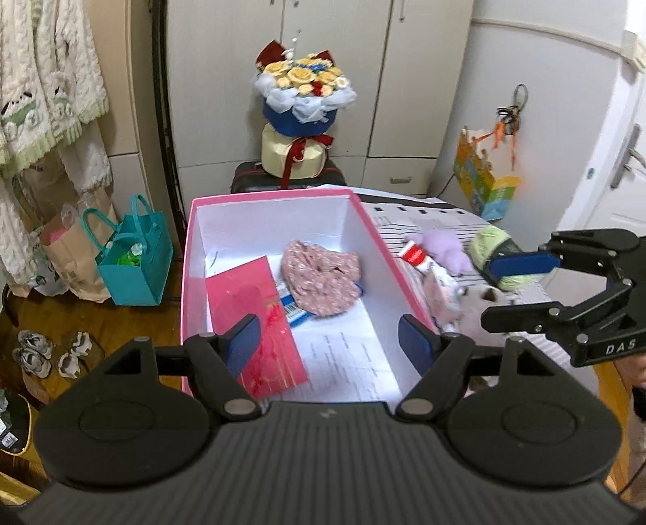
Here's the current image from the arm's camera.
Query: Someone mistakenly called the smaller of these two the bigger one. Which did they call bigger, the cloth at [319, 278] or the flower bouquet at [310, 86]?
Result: the cloth
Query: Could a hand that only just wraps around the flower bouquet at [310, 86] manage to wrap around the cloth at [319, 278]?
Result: yes
